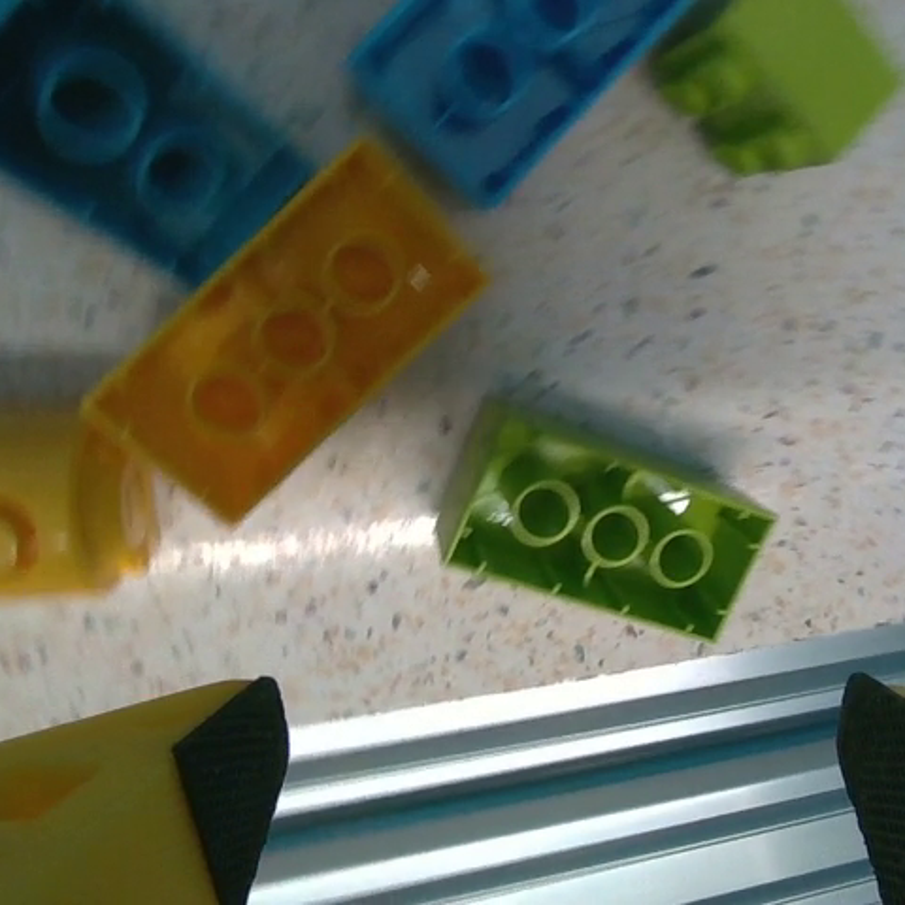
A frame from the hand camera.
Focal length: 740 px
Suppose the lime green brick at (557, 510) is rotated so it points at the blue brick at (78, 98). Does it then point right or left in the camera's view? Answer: Left.
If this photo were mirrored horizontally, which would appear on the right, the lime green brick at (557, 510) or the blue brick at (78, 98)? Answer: The blue brick.
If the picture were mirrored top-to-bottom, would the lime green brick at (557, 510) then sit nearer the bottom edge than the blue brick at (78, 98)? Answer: No.
